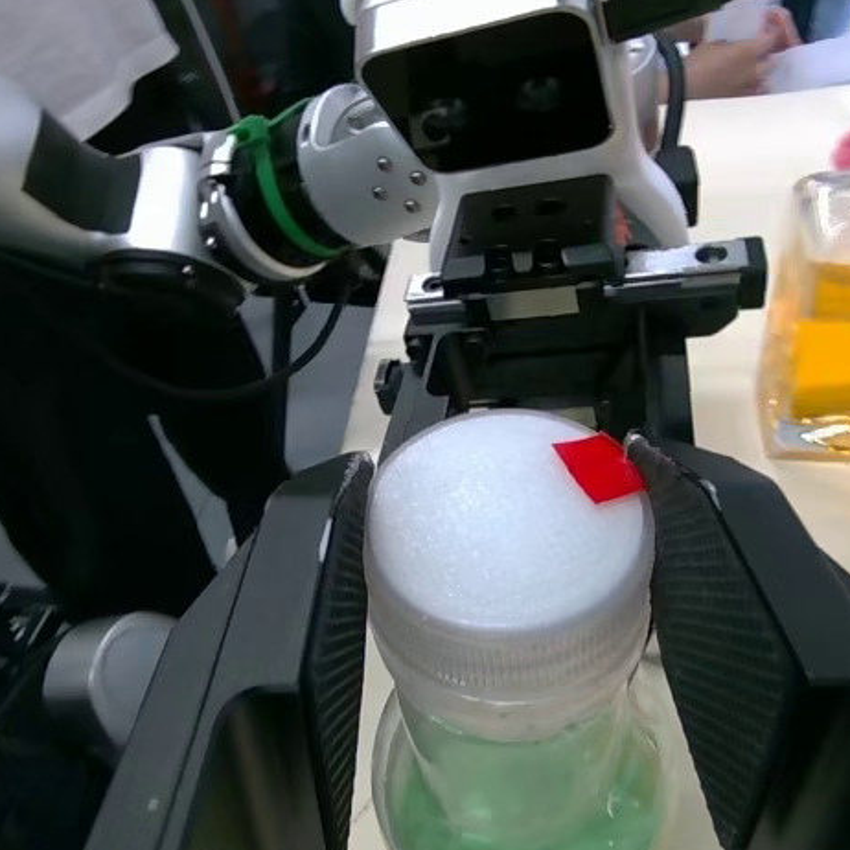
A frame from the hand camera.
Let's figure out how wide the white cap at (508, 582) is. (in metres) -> My estimate is 0.033 m.
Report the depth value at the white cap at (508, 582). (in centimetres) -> Looks like 8.1 cm.
